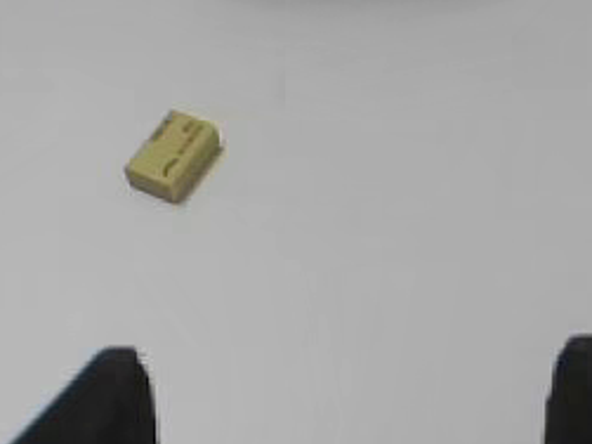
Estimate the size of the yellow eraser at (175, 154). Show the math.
True size ~ 3.3 cm
Edge pixels: (149, 191), (200, 121)
Size in the image = sqrt((200 - 149)**2 + (191 - 121)**2) = 87 px
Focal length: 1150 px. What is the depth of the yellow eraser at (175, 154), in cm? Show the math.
Depth = focal length * true size / size in the image = 1150 * 3.3 / 87 = 43.6 cm
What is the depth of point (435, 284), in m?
0.387
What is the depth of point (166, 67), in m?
0.453
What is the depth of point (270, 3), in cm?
47.4
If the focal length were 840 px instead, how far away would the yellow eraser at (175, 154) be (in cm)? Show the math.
Depth = focal length * true size / size in the image = 840 * 3.3 / 87 = 31.9 cm
